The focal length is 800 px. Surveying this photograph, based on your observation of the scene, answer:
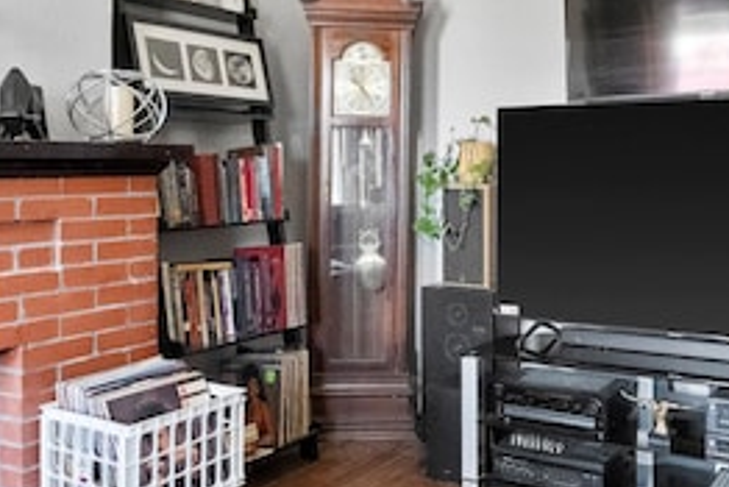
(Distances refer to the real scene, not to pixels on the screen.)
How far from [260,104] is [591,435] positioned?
5.52ft

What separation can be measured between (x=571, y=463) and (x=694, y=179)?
0.99 metres

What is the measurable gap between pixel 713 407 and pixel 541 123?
108 centimetres

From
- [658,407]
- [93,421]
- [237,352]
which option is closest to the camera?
[93,421]

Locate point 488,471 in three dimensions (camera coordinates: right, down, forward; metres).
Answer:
(0.44, 0.78, 2.73)

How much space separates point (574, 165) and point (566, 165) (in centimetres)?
3

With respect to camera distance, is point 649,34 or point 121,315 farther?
point 649,34

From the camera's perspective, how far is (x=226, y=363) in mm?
3053

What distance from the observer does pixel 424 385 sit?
298 cm

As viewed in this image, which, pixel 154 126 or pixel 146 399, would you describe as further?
pixel 154 126

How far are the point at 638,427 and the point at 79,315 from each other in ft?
5.46

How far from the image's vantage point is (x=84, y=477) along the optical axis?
203 cm

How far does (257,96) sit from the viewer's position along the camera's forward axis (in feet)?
10.1

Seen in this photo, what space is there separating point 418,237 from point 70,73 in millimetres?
1495

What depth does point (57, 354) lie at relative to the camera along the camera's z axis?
2.17m

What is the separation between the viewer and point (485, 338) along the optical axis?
2.84m

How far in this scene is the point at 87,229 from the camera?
2211mm

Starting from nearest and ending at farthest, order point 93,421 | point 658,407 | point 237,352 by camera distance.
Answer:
1. point 93,421
2. point 658,407
3. point 237,352

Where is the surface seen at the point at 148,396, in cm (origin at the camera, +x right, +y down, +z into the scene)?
(-49, 36, 206)

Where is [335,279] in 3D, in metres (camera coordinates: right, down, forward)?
(-0.09, 0.14, 3.26)

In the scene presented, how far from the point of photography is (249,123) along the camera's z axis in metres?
3.27

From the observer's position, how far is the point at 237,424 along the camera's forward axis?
86.4 inches
